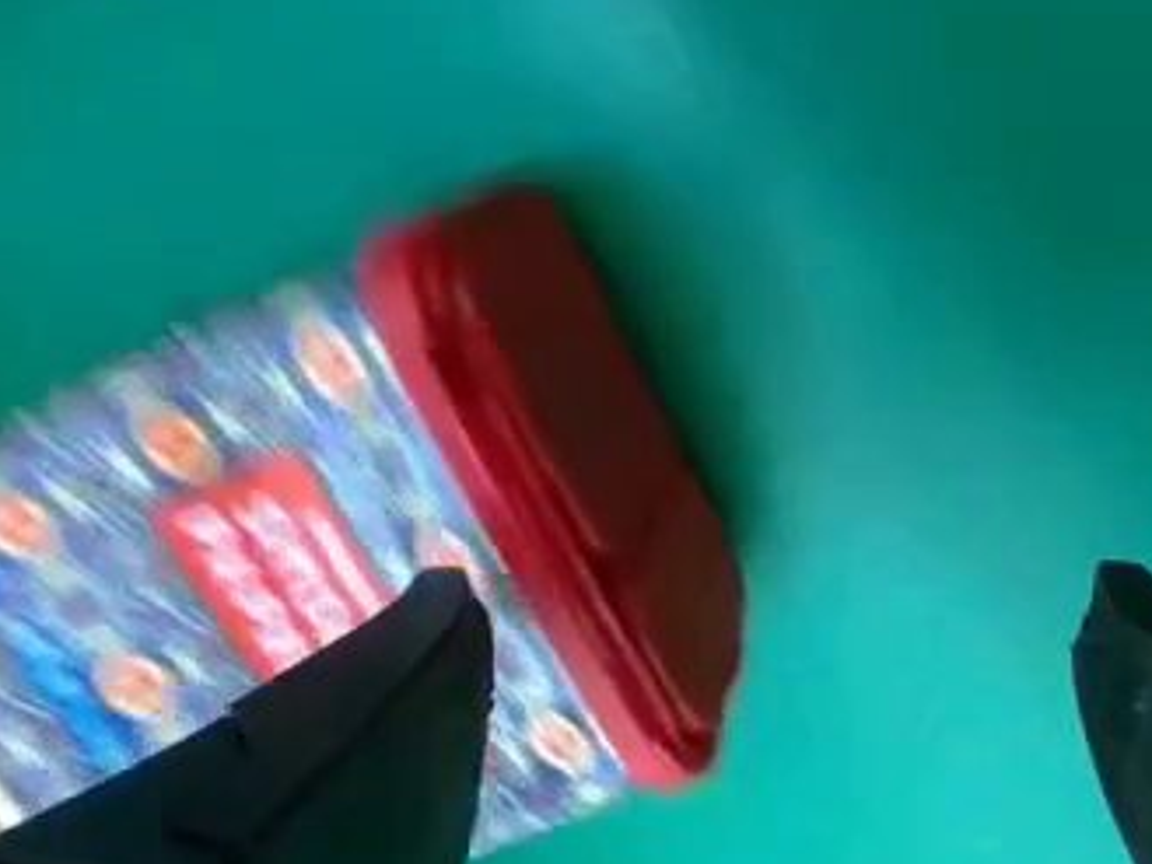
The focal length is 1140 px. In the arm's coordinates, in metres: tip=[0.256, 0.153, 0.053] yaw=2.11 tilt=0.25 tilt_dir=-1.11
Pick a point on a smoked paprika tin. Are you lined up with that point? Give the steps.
Smoked paprika tin: at (390, 425)
Where the gripper would land: (842, 457)
Offset right in the picture ~ -0.041 m
Offset up in the picture ~ 0.017 m
Picture right, in the arm's axes = (cos(yaw), sin(yaw)) = (cos(2.11), sin(2.11)) = (-0.513, 0.858)
Picture up, in the arm's axes = (-sin(yaw), cos(yaw)) = (-0.858, -0.513)
Move = offset right * picture right + offset up * picture up = -0.041 * (-0.513, 0.858) + 0.017 * (-0.858, -0.513) = (0.006, -0.044) m
Target = tip + move = (0.256, 0.153) + (0.006, -0.044) = (0.262, 0.109) m
Length of the move = sqrt(0.006**2 + (-0.044)**2) = 0.044 m
Lined up (within 0.02 m)? 0.044 >= 0.02, so no
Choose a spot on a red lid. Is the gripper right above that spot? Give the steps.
Red lid: at (481, 295)
Where the gripper would land: (842, 457)
Offset right in the picture ~ -0.033 m
Offset up in the picture ~ 0.029 m
Picture right, in the arm's axes = (cos(yaw), sin(yaw)) = (cos(2.11), sin(2.11)) = (-0.513, 0.858)
Picture up, in the arm's axes = (-sin(yaw), cos(yaw)) = (-0.858, -0.513)
Move = offset right * picture right + offset up * picture up = -0.033 * (-0.513, 0.858) + 0.029 * (-0.858, -0.513) = (-0.008, -0.043) m
Target = tip + move = (0.256, 0.153) + (-0.008, -0.043) = (0.248, 0.110) m
Length of the move = sqrt((-0.008)**2 + (-0.043)**2) = 0.044 m
Lined up (within 0.02 m)? 0.044 >= 0.02, so no
